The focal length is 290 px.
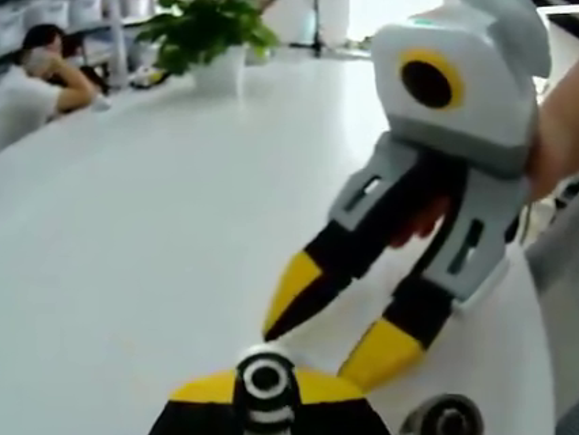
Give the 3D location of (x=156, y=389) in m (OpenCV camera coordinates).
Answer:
(-0.070, 0.093, 0.124)

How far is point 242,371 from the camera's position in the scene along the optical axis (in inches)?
4.66

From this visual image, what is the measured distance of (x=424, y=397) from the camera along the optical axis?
0.406 feet

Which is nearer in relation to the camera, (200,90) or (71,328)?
(71,328)

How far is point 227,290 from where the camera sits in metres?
0.185

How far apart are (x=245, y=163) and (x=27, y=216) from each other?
11.62 inches

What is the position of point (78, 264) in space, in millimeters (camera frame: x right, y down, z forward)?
(-180, 37, 197)

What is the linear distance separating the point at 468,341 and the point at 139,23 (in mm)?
2948

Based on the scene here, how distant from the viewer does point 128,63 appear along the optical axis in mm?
2018

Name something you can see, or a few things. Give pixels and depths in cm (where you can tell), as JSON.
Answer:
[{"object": "seated person", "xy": [27, 89]}, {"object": "potted plant", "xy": [204, 30], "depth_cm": 55.8}]

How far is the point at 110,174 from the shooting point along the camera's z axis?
0.334m

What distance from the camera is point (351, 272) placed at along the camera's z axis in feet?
0.463

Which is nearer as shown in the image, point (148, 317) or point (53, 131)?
point (148, 317)

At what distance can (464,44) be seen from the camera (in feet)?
0.239

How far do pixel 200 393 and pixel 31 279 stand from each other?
0.223 meters

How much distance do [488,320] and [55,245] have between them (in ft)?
1.250

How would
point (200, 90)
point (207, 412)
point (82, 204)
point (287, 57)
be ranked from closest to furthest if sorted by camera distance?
point (207, 412), point (82, 204), point (200, 90), point (287, 57)

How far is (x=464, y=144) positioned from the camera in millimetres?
106
